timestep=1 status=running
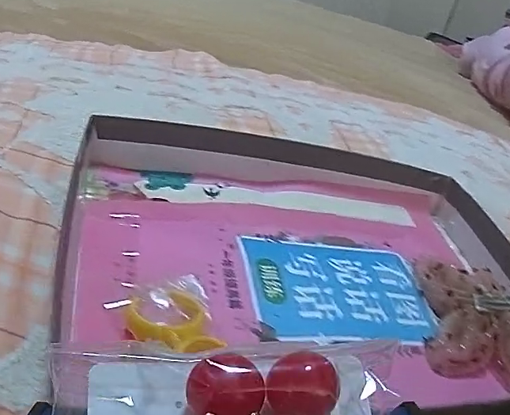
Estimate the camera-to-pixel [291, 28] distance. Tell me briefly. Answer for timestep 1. Pixel [291, 28] sits about 107 cm away.
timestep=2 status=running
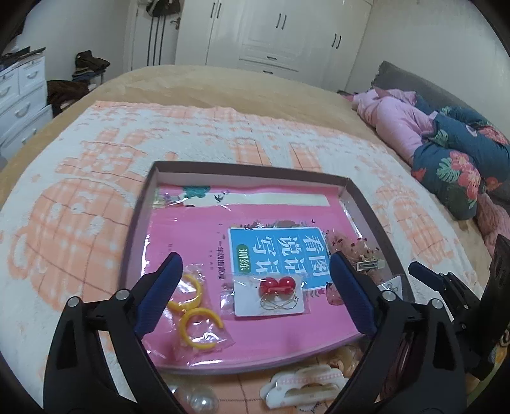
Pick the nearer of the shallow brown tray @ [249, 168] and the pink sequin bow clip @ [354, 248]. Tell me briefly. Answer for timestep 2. Should be the pink sequin bow clip.
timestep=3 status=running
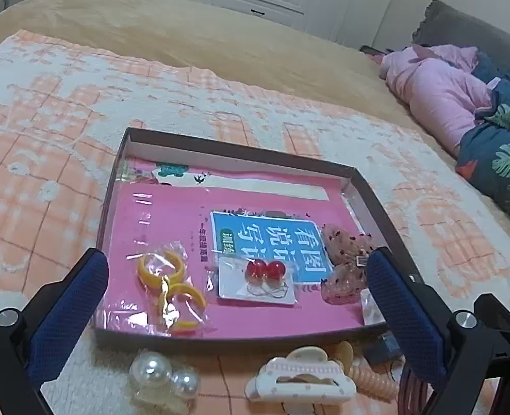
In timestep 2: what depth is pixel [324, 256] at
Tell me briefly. That's 22 cm.
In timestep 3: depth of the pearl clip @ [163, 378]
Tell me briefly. It's about 16 cm away.
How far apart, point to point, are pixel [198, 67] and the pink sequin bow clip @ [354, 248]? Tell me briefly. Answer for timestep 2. roughly 146 cm
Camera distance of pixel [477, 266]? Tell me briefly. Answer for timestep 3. The camera is 41 cm from pixel [477, 266].
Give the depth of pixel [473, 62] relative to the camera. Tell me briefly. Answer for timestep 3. The depth is 127 cm.
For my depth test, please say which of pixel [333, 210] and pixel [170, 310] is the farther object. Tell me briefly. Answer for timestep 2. Pixel [333, 210], by depth.
